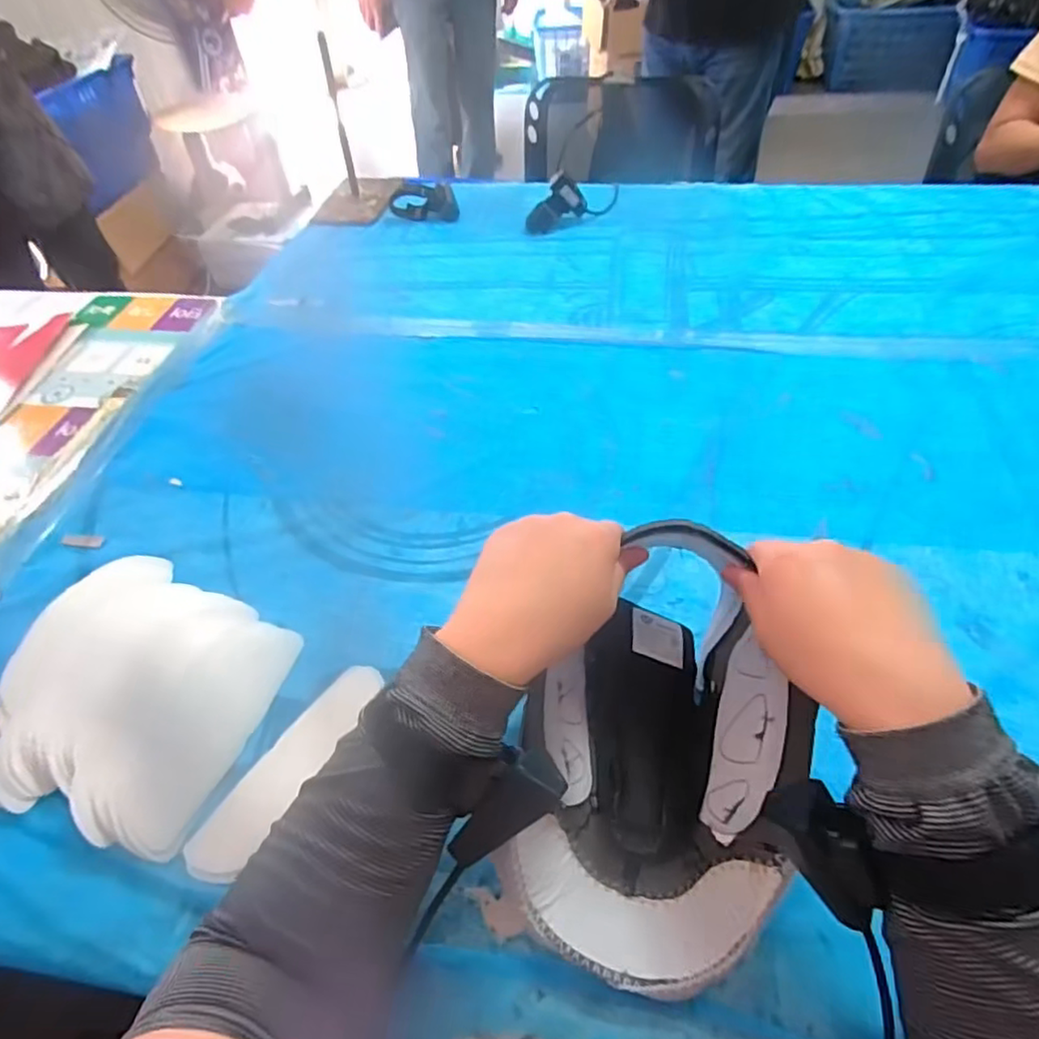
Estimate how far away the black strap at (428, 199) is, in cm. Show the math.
Edges: (388, 204), (459, 208)
Physical size ≈ 12.4 cm
Apparent size = √((459 − 388)² + (208 − 204)²) = 71 px
Focal length ≈ 630 px
Distance = focal length × physical size / apparent size = 630 × 12.4 / 71 = 110.0 cm
